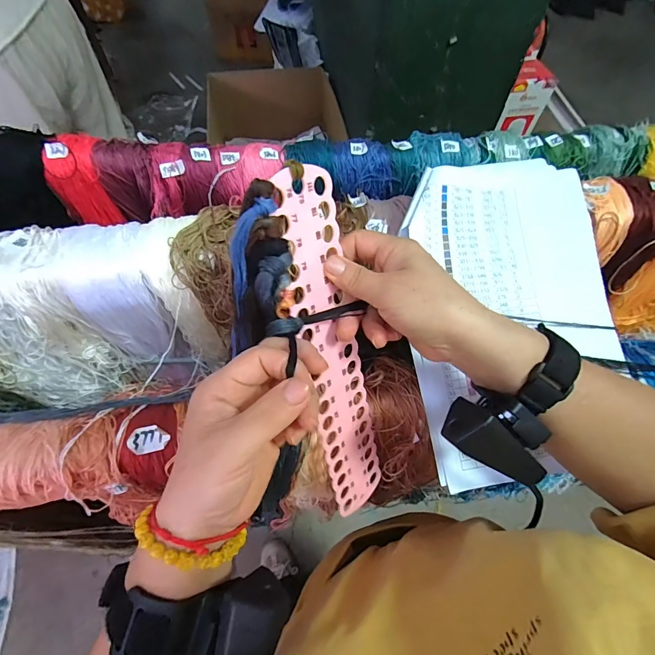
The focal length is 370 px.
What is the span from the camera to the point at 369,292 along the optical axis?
24.8 centimetres

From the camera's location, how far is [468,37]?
35.87 inches

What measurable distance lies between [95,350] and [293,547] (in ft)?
3.319

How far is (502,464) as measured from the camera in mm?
234

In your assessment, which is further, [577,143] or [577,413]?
[577,143]

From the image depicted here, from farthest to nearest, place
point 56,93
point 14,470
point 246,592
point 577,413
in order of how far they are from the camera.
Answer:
point 56,93 → point 14,470 → point 577,413 → point 246,592

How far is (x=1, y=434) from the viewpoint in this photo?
29.1cm

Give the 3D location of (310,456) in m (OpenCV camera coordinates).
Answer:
(-0.015, 0.113, 0.325)

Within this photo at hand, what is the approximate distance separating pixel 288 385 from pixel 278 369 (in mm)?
15

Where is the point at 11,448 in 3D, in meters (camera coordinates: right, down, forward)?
(-0.240, 0.092, 0.281)

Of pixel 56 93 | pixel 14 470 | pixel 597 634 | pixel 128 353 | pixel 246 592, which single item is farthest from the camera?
pixel 56 93

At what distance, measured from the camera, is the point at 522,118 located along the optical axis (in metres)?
1.214

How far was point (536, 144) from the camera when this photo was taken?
593mm

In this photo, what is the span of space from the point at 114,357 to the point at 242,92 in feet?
5.038

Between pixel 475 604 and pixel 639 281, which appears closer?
pixel 475 604

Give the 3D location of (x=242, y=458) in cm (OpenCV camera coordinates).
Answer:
(-4.3, 6.6, 18.7)

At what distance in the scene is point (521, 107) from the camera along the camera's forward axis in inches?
46.11

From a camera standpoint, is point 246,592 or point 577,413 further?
point 577,413

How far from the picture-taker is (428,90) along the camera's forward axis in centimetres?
100.7

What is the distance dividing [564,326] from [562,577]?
248mm

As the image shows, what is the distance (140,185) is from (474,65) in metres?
0.942

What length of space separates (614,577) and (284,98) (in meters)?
1.865

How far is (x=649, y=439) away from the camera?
0.233 metres
